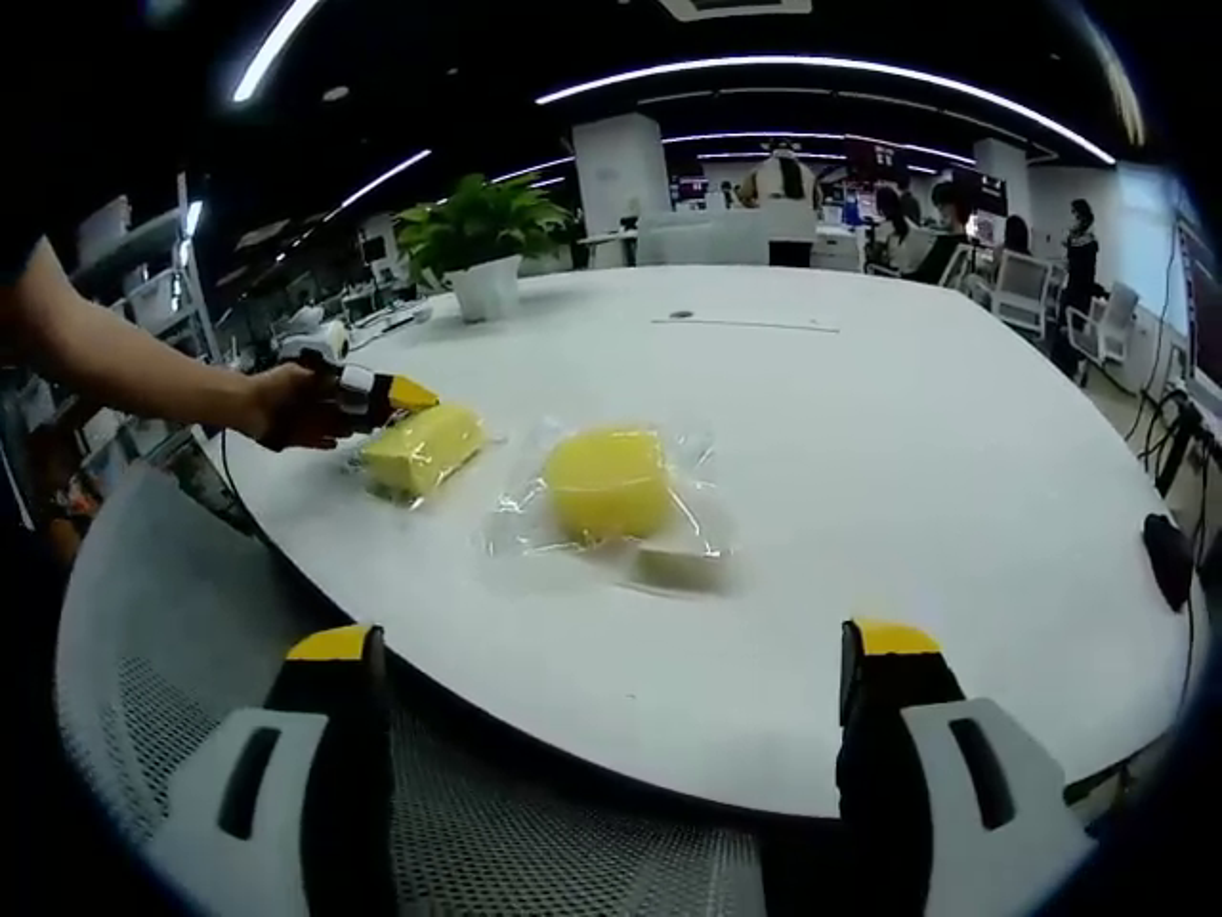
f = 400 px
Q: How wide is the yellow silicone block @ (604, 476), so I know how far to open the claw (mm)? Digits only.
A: 68
